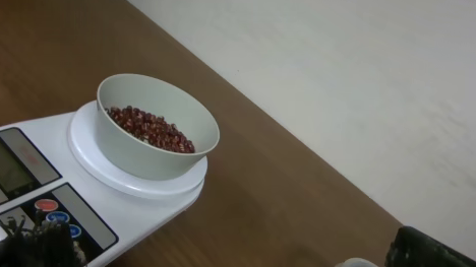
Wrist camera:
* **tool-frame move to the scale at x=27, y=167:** 0.170 m to the left, then 0.074 m down, then 0.154 m forward
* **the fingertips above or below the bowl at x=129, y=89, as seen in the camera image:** below
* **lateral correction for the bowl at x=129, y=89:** left
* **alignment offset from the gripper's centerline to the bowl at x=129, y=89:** 0.113 m to the left, then 0.044 m down
